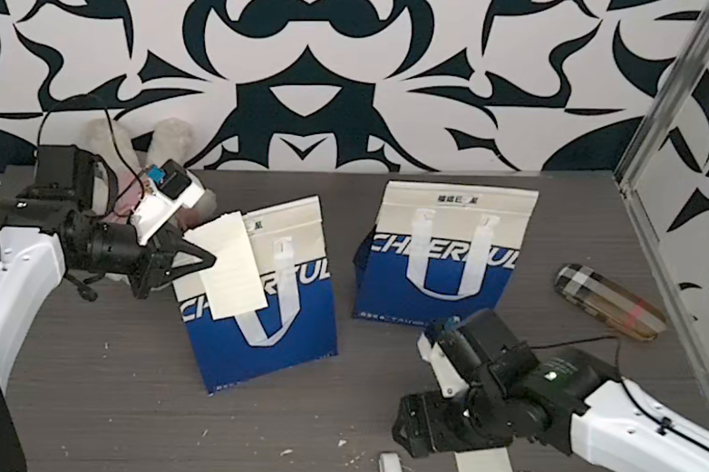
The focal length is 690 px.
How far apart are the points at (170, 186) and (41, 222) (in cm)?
14.9
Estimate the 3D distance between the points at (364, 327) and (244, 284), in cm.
26.3
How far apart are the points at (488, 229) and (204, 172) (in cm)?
55.6
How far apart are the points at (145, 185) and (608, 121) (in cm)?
85.8
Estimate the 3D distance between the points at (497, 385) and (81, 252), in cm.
41.8
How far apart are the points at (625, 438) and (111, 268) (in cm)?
51.3
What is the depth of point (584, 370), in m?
0.590
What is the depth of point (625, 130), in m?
1.197
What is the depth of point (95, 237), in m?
0.730
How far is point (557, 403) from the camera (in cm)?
56.6
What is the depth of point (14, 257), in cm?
58.5
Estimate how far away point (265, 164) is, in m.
1.261
